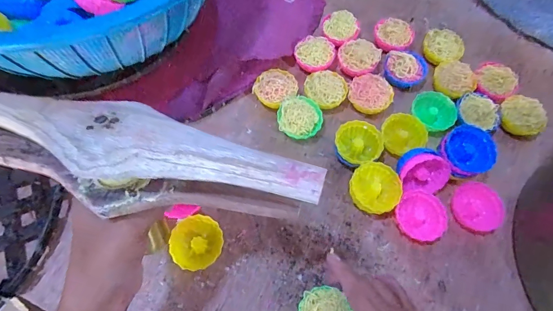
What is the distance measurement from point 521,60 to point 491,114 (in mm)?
157

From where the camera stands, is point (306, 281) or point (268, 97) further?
point (268, 97)

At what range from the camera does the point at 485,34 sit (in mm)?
560

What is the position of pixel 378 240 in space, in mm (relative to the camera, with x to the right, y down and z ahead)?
(126, 106, 420)

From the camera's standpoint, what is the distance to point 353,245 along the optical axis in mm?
416

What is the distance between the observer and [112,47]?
364 millimetres

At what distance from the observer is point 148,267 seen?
1.309 ft

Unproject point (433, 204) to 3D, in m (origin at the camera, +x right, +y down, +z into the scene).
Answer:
(0.197, 0.062, 0.425)

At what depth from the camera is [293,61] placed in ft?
1.699

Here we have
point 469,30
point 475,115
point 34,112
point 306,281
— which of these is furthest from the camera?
point 469,30

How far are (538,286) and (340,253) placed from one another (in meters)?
0.227

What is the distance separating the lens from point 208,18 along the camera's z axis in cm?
50.0

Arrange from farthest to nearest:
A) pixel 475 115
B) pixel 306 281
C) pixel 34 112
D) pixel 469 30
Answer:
pixel 469 30
pixel 475 115
pixel 306 281
pixel 34 112

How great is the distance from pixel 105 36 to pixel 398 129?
0.373m

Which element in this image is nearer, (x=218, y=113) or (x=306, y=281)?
(x=306, y=281)

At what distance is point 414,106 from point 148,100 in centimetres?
37.8

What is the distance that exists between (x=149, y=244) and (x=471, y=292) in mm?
368

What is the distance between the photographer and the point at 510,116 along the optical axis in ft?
1.522

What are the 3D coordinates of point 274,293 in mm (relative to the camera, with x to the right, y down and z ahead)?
(-2, 159, 393)

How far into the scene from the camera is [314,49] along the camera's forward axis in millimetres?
507

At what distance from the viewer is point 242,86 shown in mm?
497

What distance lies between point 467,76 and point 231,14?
14.17 inches
